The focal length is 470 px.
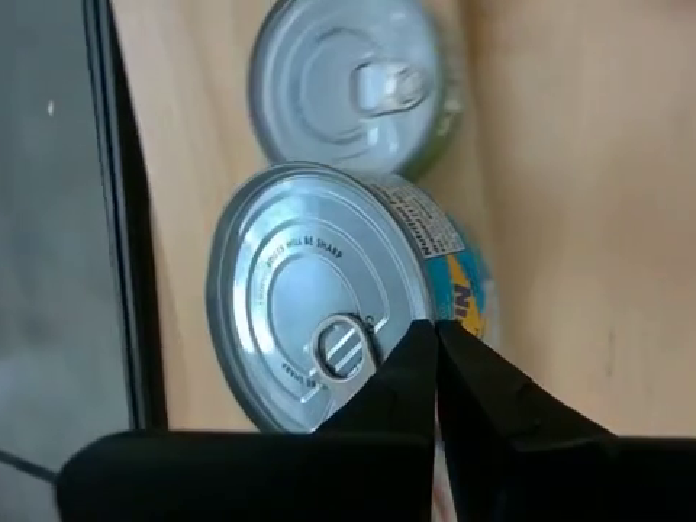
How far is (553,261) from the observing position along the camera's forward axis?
22.3cm

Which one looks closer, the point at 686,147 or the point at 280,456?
the point at 280,456

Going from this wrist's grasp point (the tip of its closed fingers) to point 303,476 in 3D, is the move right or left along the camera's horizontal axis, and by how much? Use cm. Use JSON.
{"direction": "left", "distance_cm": 2.4}

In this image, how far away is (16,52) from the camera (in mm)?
1796

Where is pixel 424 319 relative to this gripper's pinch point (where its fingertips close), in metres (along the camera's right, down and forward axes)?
(-0.002, -0.006, 0.001)

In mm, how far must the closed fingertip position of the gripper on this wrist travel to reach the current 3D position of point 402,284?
18

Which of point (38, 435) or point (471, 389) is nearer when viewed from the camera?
point (471, 389)

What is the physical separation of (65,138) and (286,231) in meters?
1.934

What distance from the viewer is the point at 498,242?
0.236 meters

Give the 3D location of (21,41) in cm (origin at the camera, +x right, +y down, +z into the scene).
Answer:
(-115.3, -77.9, 177.3)

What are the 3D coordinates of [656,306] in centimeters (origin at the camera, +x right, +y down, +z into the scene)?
(14.2, 2.1, 20.3)

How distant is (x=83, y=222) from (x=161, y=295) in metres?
1.653

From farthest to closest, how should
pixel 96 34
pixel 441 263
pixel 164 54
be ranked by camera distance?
pixel 96 34, pixel 164 54, pixel 441 263

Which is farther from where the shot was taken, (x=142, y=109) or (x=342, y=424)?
(x=142, y=109)

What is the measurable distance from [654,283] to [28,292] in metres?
2.315

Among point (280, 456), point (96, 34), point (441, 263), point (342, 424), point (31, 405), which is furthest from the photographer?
point (31, 405)

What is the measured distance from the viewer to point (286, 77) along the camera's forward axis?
0.640ft

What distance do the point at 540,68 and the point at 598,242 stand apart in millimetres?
86

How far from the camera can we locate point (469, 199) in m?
0.196

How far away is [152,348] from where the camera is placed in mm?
362

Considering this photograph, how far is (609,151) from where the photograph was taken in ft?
0.667

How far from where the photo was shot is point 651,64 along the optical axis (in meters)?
0.190

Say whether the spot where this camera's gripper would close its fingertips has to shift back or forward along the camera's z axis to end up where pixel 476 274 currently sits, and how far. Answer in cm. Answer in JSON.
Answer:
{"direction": "forward", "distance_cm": 3.6}

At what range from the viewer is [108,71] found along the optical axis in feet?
1.052

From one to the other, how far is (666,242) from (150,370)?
0.346 meters

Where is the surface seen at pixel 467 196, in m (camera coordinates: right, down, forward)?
(0.051, -0.027, 0.196)

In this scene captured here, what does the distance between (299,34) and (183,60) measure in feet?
0.335
